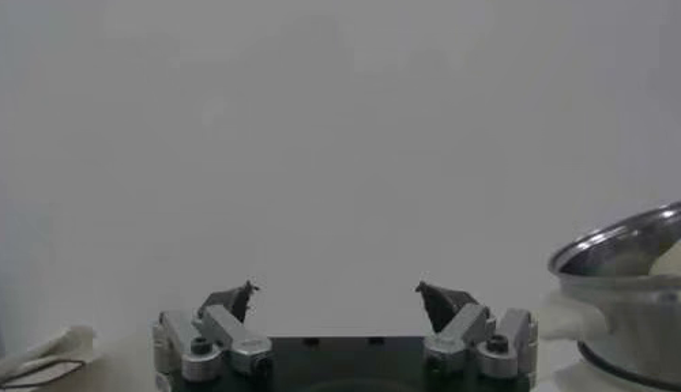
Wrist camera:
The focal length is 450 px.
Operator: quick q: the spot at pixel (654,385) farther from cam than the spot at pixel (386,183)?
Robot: no
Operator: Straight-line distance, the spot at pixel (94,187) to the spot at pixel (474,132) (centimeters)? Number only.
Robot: 58.1
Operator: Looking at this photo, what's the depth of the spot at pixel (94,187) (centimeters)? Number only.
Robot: 67.5
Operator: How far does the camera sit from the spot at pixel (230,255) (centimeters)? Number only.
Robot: 66.2
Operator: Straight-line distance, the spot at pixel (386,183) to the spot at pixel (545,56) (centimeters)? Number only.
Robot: 28.9
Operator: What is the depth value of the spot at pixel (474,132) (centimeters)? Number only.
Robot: 65.2
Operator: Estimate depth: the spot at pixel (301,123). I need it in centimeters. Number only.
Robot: 65.7
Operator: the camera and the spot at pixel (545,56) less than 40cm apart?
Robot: no
